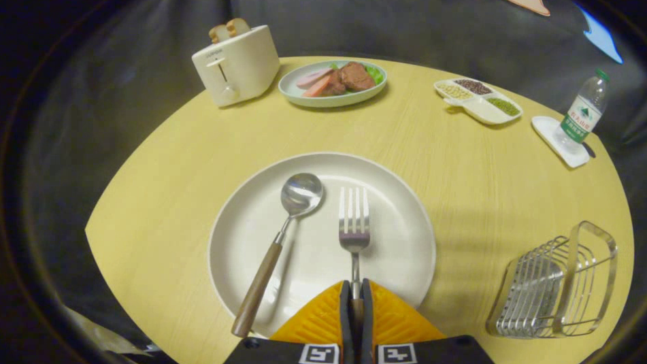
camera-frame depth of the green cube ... not in frame
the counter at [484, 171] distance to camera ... 240mm
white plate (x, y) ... [395, 219]
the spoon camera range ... 192mm
